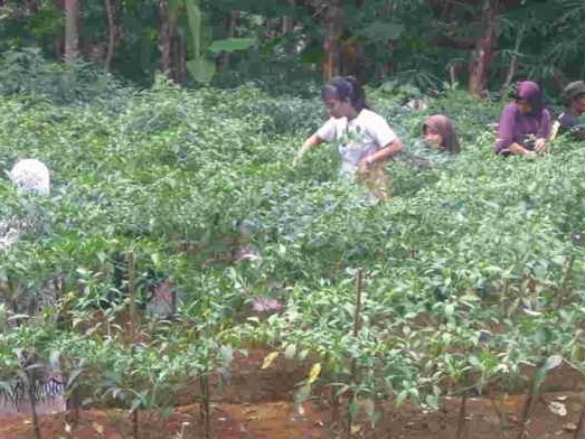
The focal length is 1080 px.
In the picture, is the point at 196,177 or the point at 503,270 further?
the point at 196,177

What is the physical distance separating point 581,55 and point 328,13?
10.2 feet

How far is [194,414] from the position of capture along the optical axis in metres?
4.34

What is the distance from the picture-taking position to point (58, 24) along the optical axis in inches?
480

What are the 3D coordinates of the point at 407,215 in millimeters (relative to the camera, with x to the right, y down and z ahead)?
(458, -16, 4283)

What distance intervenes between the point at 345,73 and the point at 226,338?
9.30 metres

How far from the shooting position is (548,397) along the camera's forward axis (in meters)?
4.79

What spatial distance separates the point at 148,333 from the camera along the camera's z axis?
3840 mm

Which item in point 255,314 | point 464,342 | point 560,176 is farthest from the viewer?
point 560,176

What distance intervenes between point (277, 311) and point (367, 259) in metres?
0.43

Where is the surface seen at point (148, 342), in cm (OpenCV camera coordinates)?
(-55, 47, 414)

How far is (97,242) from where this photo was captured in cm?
362

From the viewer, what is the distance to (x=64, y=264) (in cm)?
364

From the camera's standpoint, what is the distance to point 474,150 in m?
5.88

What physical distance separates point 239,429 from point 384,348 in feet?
4.29

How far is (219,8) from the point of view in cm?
1180

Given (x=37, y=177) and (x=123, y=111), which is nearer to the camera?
(x=37, y=177)

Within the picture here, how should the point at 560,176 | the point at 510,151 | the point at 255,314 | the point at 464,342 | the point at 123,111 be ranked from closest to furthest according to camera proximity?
the point at 464,342 → the point at 255,314 → the point at 560,176 → the point at 510,151 → the point at 123,111

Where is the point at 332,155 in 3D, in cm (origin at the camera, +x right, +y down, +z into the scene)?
(21, -34, 563)

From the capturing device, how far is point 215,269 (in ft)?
13.1

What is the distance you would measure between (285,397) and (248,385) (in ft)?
0.55

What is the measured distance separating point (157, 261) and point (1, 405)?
96 cm

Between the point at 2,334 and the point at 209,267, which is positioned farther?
the point at 209,267
